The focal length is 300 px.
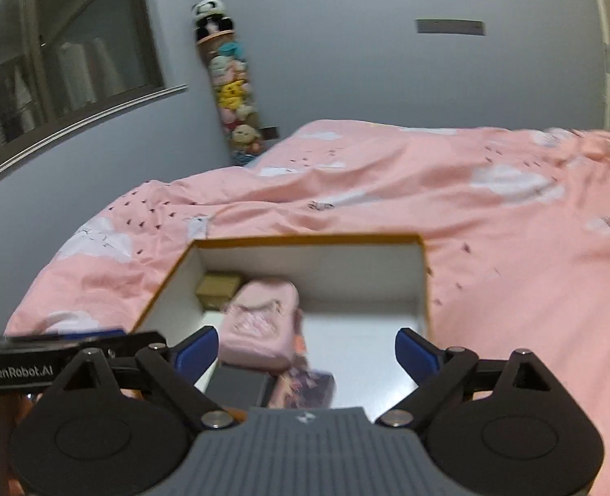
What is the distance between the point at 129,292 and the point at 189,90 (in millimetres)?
1776

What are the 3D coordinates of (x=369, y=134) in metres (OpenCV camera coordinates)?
(0.227, -0.406, 1.026)

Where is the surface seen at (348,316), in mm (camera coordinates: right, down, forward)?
(57, 89, 389)

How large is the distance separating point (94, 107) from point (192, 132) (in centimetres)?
71.2

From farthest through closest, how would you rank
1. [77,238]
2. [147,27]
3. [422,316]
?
[147,27] → [77,238] → [422,316]

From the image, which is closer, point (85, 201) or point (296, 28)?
point (85, 201)

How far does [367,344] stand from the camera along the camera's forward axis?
350mm

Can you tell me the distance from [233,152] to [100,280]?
6.307 ft

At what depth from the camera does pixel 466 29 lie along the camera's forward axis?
129.2 centimetres

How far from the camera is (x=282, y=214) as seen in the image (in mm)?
580

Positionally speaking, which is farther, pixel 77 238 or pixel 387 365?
pixel 77 238

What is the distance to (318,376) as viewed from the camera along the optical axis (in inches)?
12.17

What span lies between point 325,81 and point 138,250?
5.734 feet

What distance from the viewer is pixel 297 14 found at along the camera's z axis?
5.185 feet

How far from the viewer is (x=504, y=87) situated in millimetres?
1388

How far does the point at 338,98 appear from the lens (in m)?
1.862

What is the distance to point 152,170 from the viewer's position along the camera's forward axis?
156.7 cm

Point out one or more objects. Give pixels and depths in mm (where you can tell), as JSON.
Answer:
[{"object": "pink quilt", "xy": [517, 228], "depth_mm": 445}, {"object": "window", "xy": [72, 77]}, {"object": "open box", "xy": [313, 240], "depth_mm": 355}, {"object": "pinkish printed packet", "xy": [307, 387], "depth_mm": 301}, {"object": "small pink backpack", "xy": [260, 322], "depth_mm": 342}, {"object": "gold box", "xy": [217, 287], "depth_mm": 401}]
